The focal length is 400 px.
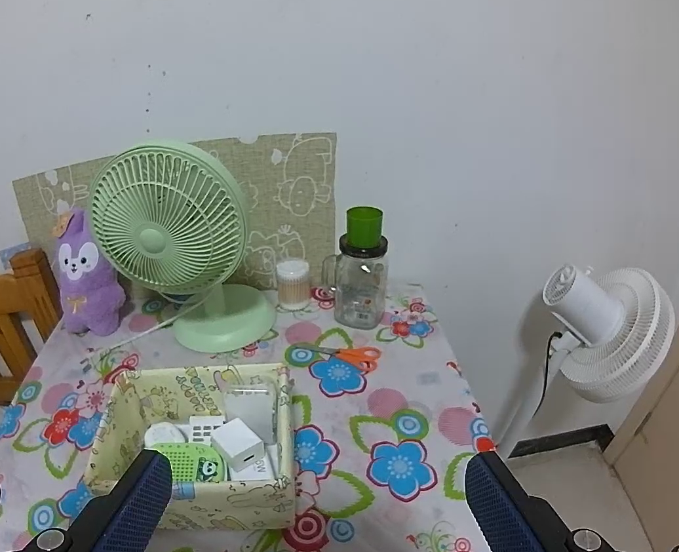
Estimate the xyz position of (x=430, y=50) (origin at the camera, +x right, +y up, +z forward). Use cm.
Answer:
(15.0, 37.4, 57.7)

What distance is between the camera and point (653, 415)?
968mm

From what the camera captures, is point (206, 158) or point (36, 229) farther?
point (36, 229)

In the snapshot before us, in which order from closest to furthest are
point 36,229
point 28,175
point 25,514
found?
point 25,514 < point 28,175 < point 36,229

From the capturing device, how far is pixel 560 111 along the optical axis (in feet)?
2.104

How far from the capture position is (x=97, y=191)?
435 mm

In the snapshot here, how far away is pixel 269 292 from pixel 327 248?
133mm

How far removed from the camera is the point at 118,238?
1.484 feet

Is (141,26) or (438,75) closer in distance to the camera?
(141,26)

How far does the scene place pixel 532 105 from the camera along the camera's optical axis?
634mm

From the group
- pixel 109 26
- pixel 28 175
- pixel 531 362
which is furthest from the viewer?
pixel 531 362

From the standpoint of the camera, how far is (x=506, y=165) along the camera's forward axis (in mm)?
691

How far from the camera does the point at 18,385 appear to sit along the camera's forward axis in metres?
0.734

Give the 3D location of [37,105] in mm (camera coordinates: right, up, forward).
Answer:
(-506, 324, 509)

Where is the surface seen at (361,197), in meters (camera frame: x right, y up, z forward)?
(0.039, 0.137, 0.695)

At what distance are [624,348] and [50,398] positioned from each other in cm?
98.0

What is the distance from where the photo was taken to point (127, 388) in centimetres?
40.3

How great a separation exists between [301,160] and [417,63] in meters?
0.255

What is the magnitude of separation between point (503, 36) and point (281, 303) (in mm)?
618

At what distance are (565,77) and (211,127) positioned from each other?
636 millimetres

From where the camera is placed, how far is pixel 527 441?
47.18 inches

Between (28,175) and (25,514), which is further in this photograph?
(28,175)

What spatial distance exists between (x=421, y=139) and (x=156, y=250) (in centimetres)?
45.8
